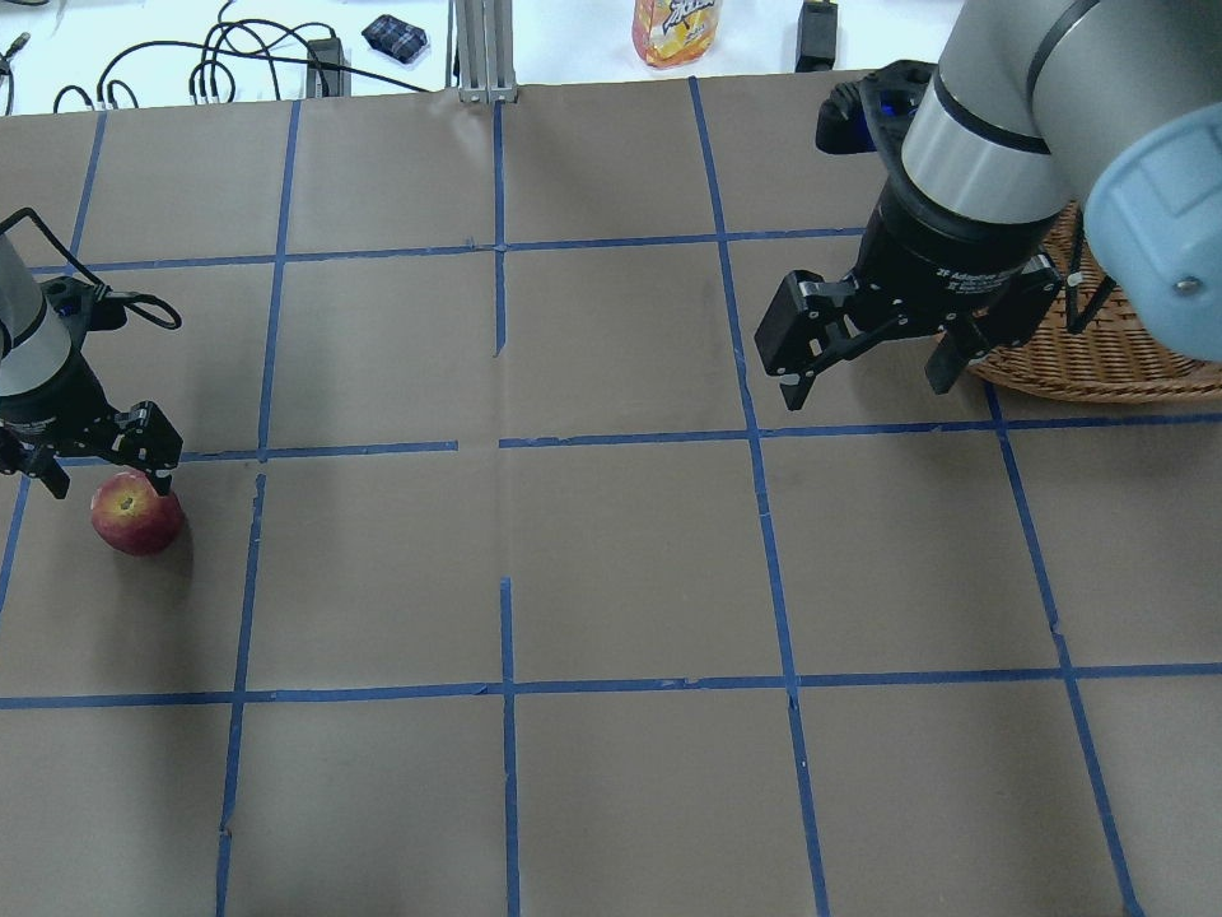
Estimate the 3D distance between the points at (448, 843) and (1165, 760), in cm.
59.8
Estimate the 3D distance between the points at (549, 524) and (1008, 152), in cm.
54.5
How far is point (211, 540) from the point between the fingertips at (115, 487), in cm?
11.4
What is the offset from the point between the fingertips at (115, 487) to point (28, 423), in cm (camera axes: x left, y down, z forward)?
0.7, -5.1, -13.5
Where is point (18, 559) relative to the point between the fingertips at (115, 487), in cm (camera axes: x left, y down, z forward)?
12.8, 7.3, 8.3
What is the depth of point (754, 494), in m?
0.85
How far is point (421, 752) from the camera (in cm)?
76.9
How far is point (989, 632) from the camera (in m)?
0.78
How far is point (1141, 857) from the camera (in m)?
0.71
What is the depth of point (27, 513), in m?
0.88
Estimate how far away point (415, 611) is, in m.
0.82
